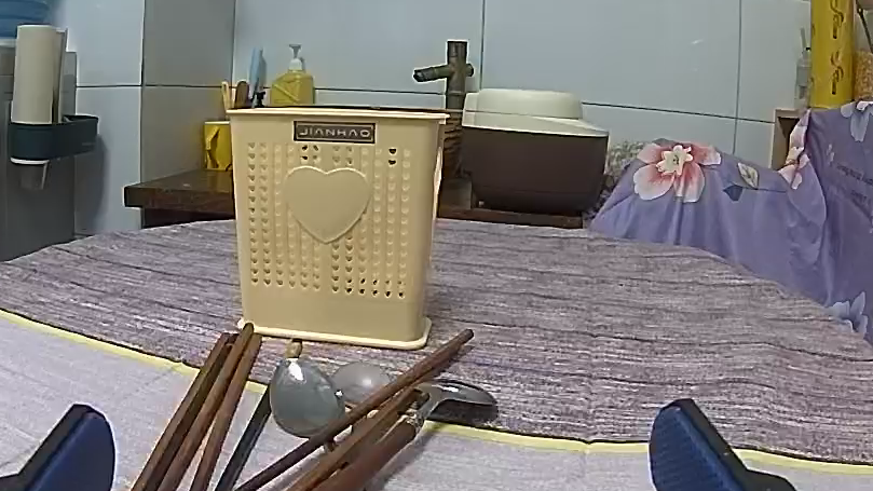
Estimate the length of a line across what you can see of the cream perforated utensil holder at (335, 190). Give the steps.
Real size ≈ 13.1 cm
Opposite edges: (237, 222), (432, 231)
Size in the image = sqrt((432 - 237)^2 + (231 - 222)^2) = 195 px
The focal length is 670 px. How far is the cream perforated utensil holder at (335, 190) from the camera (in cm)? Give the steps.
Depth = focal length * real size / size in the image = 670 * 13.1 / 195 = 45.0 cm
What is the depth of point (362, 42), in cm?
147.6
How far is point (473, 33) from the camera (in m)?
1.42
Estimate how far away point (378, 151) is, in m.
0.41
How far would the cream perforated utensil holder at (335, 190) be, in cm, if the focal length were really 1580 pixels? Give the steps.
Depth = focal length * real size / size in the image = 1580 * 13.1 / 195 = 106.1 cm
